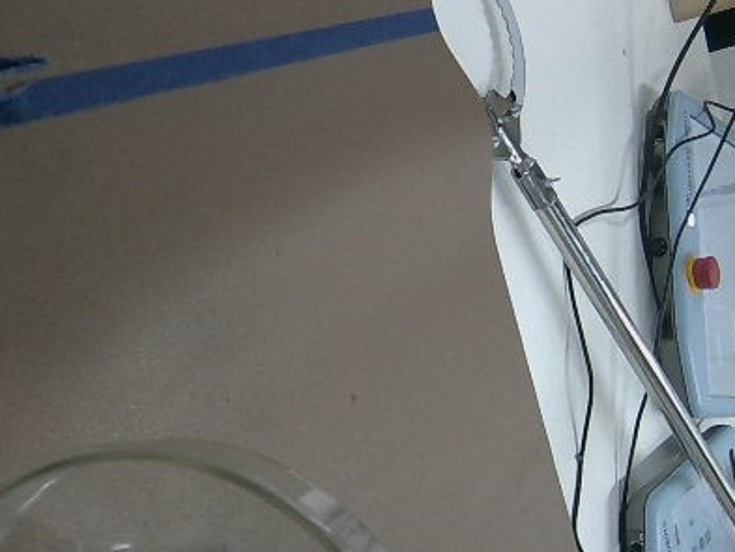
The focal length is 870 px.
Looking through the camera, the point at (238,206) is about 27.3 cm away.
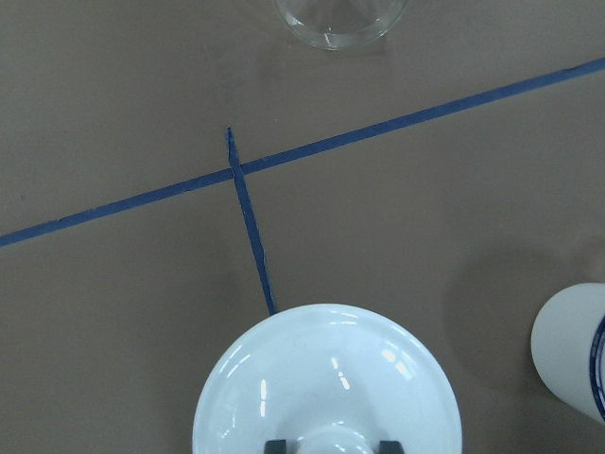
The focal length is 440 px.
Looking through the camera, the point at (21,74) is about 40.9 cm away.
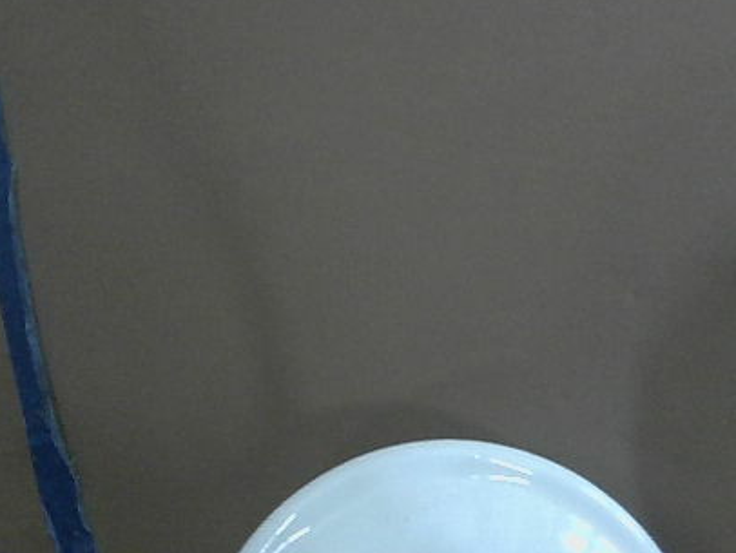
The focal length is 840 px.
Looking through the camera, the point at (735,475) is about 19.3 cm away.
